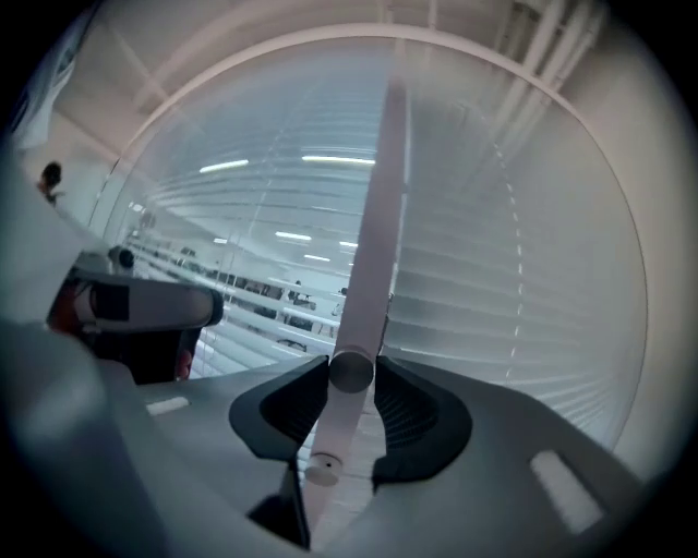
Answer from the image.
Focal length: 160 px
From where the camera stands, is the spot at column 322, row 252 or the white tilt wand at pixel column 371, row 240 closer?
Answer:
white tilt wand at pixel column 371, row 240
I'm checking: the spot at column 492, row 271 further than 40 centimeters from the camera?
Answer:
no
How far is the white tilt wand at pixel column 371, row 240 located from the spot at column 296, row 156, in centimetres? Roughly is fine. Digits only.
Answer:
18
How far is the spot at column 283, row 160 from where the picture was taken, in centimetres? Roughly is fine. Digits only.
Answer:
20
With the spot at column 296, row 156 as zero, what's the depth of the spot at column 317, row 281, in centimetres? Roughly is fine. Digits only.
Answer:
-3
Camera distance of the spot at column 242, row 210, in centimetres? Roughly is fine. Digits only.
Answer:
19
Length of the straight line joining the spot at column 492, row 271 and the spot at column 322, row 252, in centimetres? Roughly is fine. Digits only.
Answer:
19
